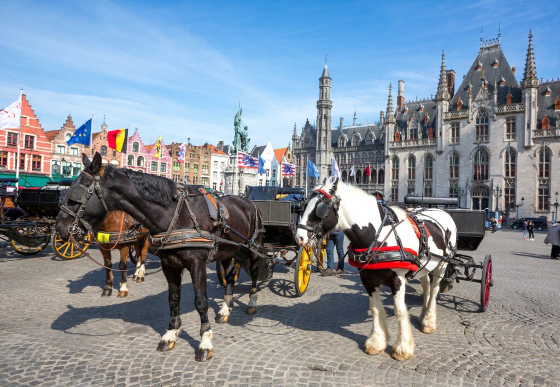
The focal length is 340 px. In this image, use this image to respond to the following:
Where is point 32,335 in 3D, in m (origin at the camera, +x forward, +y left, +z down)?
(4.40, 3.20, 1.84)

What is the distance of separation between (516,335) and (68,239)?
5854 millimetres

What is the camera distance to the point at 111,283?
6477 millimetres

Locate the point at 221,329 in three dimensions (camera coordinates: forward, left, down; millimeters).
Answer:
(4852, 829, 1934)

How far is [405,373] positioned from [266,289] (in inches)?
151

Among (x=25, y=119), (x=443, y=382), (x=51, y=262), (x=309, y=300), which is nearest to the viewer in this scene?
(x=443, y=382)

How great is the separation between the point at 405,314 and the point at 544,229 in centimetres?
3967

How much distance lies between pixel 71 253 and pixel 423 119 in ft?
155

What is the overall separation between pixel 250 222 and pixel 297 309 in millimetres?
1690

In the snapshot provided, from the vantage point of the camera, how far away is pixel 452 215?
6539 millimetres

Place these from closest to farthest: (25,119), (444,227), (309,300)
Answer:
(444,227) → (309,300) → (25,119)

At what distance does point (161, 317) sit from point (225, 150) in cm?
6389

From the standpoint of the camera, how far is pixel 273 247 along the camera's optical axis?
6.61m

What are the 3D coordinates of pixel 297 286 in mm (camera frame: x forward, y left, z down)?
(6277, -317, 1707)

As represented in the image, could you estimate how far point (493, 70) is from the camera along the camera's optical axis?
42750mm

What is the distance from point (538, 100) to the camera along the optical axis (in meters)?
39.0

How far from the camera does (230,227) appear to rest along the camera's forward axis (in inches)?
187

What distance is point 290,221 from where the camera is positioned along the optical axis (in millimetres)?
6832

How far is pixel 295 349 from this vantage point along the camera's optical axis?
4191 mm

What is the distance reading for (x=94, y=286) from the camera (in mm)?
7004

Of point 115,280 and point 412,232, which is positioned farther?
point 115,280

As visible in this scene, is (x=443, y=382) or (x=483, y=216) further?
(x=483, y=216)

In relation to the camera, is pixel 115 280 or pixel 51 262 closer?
pixel 115 280
